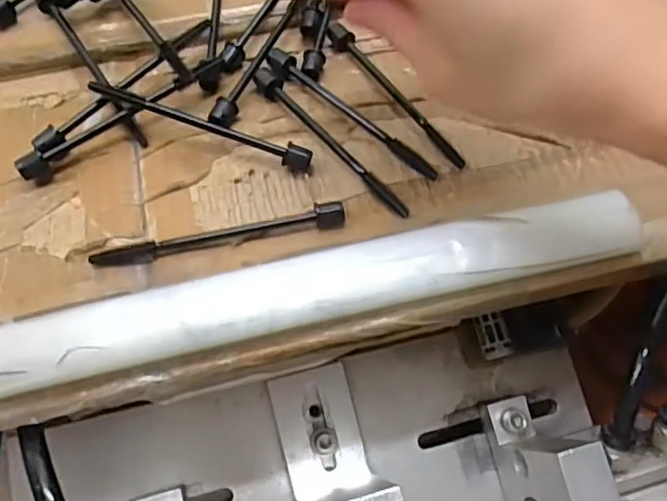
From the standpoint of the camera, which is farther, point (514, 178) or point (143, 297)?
point (514, 178)

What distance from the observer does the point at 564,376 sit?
1.022 feet

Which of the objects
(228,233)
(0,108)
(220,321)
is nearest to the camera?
(220,321)

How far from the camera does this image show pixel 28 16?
0.285 metres

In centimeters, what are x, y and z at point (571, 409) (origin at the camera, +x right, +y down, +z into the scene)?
(12.2, 8.2, 30.4)

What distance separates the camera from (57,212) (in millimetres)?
244

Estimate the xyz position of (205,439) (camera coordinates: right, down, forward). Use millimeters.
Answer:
(-60, 89, 278)

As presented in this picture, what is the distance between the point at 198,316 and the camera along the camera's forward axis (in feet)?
0.674

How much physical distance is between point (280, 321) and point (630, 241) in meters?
0.142

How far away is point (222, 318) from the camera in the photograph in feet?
0.675

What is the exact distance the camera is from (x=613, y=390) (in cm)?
37.1

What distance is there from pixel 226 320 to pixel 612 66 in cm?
14.3

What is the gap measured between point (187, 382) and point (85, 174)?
4.16 inches

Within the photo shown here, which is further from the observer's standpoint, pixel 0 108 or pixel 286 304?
pixel 0 108

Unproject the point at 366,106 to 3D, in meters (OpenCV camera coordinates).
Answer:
(0.016, -0.067, 0.276)

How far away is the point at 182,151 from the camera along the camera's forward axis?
262 mm

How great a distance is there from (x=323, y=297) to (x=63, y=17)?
0.628ft

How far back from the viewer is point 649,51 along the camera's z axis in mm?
159

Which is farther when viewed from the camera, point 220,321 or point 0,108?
point 0,108

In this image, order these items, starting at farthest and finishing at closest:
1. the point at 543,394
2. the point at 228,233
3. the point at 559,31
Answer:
the point at 543,394 > the point at 228,233 > the point at 559,31

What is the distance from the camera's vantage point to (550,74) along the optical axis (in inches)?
6.57

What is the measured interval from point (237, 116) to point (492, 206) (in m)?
0.121

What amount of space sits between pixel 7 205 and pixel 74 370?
3.52 inches
